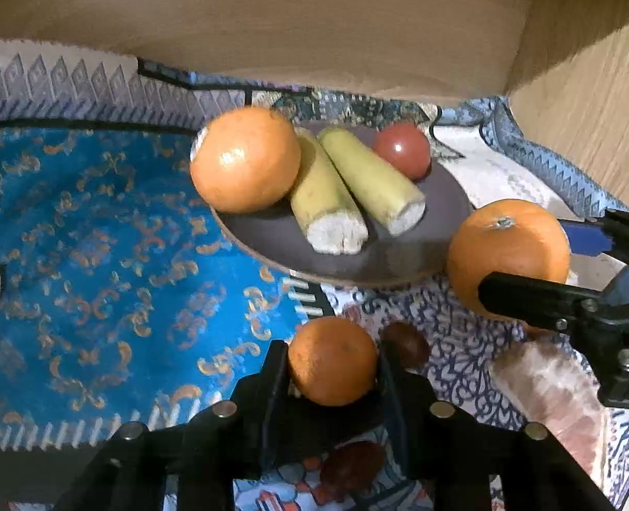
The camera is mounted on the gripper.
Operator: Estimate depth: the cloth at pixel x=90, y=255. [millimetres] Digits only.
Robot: 169
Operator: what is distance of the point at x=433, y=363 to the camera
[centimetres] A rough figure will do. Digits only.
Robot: 15
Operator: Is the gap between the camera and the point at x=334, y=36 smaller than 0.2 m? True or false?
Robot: False
